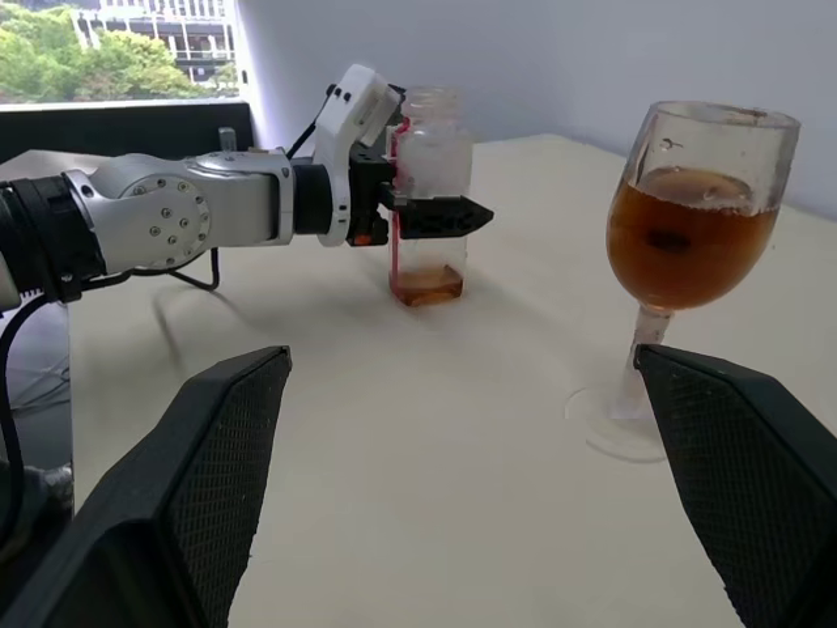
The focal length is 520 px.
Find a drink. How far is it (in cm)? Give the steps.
Location: (687, 234)
Edges: (610, 217), (756, 261)
Size in the image = √((756 - 610)² + (261 - 217)²) = 152 px
True size ≈ 6.6 cm
Distance = focal length · true size / size in the image = 520 · 6.6 / 152 = 22.6 cm
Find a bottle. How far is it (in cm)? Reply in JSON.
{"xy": [432, 149], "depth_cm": 34.2}
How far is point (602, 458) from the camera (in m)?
0.281
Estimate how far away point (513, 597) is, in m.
0.212
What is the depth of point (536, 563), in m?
0.226
